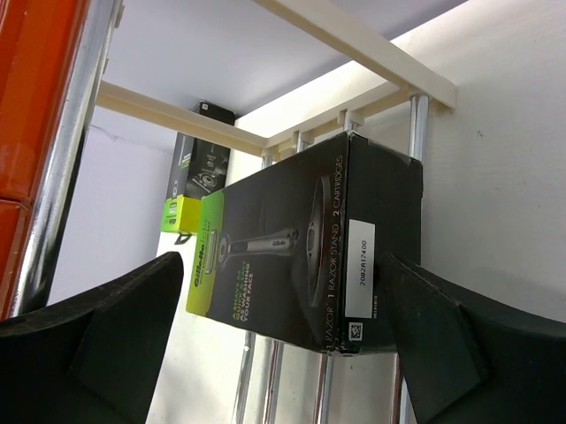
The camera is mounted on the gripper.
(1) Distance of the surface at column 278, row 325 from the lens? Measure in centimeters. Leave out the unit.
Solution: 17.1
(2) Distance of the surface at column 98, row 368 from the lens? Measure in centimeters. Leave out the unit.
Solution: 8.1
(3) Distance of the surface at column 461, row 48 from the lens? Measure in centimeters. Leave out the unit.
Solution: 21.2
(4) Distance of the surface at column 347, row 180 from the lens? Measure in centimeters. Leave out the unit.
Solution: 15.2
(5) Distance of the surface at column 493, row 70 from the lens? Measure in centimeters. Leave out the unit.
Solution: 19.1
